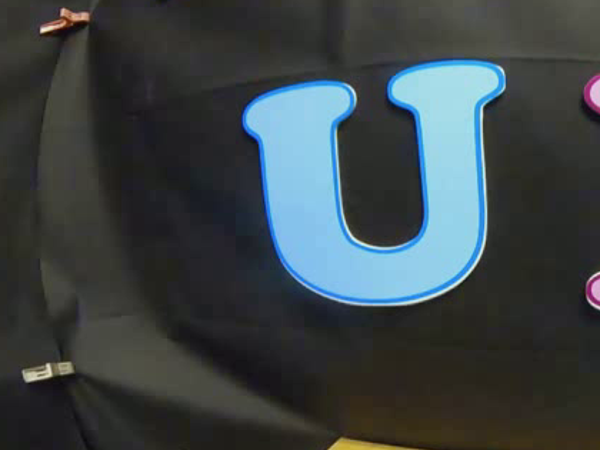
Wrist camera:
* **deeper of the spot at pixel (582, 122) and the spot at pixel (292, 342):** the spot at pixel (292, 342)
* **closest between the spot at pixel (236, 367) and the spot at pixel (303, 237):** the spot at pixel (303, 237)
* **proximity winner the spot at pixel (525, 85) vs the spot at pixel (403, 417):** the spot at pixel (525, 85)
* **depth of the spot at pixel (206, 306):** 780 millimetres
* **distance from the spot at pixel (292, 342) to the spot at pixel (303, 237):** 194 millimetres
* **3D dist the spot at pixel (582, 122) to the spot at pixel (525, 85):** 80 millimetres
* **straight-line distance the spot at pixel (206, 306) to the spot at pixel (236, 367):** 130 millimetres
